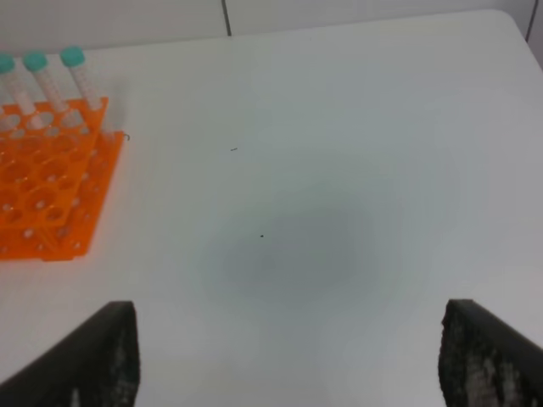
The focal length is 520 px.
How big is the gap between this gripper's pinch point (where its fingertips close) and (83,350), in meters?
0.043

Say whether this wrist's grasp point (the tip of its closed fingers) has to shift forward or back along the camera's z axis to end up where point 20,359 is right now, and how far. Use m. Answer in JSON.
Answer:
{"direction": "back", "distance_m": 0.030}

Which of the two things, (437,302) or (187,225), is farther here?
(187,225)

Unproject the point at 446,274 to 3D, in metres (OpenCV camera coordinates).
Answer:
(0.141, 0.057, 0.422)

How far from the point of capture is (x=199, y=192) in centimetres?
50.8

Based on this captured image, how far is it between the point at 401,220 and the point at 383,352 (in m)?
0.128

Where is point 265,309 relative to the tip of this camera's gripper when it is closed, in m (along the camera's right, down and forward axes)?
(-0.009, 0.055, 0.296)

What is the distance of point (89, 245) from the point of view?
474mm

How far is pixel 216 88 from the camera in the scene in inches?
24.38

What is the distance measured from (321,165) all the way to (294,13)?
0.267m

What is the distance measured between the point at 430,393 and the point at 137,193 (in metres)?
0.321

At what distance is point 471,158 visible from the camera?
507 mm

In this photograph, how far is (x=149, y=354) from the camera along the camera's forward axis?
15.70 inches

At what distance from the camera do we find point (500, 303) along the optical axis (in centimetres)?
39.9

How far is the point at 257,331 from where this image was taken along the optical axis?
1.321ft

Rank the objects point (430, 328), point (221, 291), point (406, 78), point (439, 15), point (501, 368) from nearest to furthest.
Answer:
point (501, 368), point (430, 328), point (221, 291), point (406, 78), point (439, 15)

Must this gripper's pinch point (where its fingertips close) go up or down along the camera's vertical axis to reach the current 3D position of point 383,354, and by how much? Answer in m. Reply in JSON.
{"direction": "down", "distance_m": 0.081}

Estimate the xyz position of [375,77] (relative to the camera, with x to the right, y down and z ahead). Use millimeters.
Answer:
(119, -148, 607)

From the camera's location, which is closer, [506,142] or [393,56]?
[506,142]

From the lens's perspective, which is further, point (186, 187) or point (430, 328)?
point (186, 187)

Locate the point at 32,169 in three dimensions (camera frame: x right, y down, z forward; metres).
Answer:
(-0.220, -0.032, 0.477)

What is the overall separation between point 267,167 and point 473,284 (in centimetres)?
22.2

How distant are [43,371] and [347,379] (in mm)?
305

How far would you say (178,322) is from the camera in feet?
1.361

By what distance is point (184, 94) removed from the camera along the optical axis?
24.29 inches

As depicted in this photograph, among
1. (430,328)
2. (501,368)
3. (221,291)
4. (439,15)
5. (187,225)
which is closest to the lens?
(501,368)

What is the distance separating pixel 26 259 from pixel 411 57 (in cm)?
47.7
